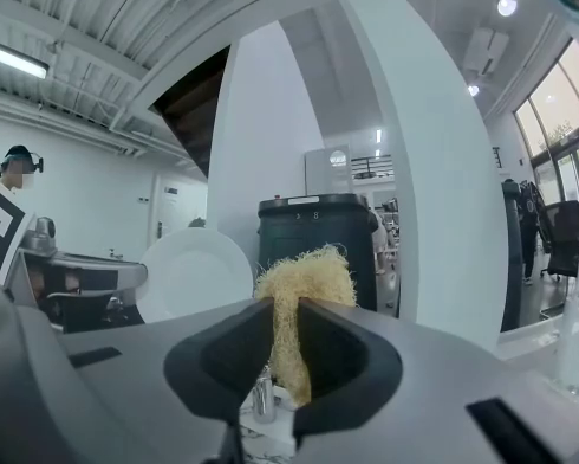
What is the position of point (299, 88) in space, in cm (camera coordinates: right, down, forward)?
(14.6, -198.4, 200.8)

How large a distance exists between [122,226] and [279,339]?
11.199 feet

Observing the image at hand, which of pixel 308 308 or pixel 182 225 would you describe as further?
pixel 182 225

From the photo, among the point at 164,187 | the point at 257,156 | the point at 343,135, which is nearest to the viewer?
the point at 257,156

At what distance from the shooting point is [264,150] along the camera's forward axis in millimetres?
1191

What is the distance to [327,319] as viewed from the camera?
0.281ft

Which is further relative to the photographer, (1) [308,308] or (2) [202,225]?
(2) [202,225]

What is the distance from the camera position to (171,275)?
19.7 cm

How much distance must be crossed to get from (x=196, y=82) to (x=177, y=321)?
2107mm

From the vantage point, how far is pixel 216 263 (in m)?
0.237

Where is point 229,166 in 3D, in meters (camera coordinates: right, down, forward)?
(-0.321, -0.346, 0.882)

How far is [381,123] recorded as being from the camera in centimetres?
426.3

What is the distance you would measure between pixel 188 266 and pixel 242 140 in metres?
0.979

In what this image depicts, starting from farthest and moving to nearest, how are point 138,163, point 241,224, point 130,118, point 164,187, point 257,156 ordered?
point 164,187, point 138,163, point 130,118, point 257,156, point 241,224

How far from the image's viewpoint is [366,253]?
704 millimetres

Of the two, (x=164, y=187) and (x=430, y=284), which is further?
(x=164, y=187)

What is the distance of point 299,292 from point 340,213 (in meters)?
0.641

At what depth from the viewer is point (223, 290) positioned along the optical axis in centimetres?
23.4

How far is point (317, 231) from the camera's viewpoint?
73.1cm

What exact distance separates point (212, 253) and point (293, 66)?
2.805 m

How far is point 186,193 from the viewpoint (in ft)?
11.002

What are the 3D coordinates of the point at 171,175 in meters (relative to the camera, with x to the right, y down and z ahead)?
(-2.330, -1.059, 3.024)

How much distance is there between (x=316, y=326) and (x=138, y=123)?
9.874 ft
